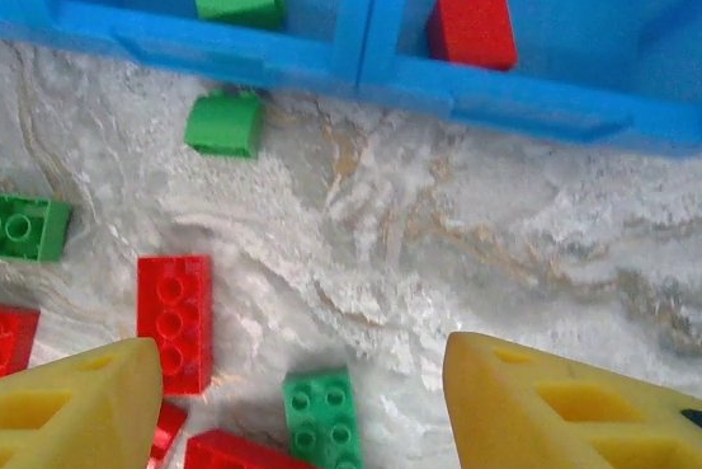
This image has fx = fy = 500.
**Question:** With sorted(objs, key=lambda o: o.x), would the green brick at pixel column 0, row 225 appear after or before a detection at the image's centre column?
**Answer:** before

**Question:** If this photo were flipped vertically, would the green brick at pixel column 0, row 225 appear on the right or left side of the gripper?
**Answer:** left

